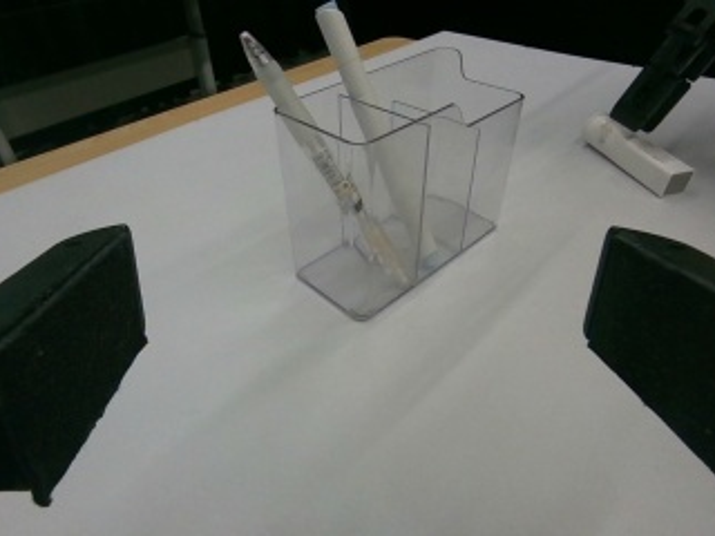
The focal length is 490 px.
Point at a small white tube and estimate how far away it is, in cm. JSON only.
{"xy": [653, 166], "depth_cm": 32.8}
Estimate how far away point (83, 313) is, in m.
0.075
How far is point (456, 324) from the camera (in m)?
0.249
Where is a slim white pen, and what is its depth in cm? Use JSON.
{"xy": [405, 188], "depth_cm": 22.0}
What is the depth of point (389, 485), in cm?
18.6
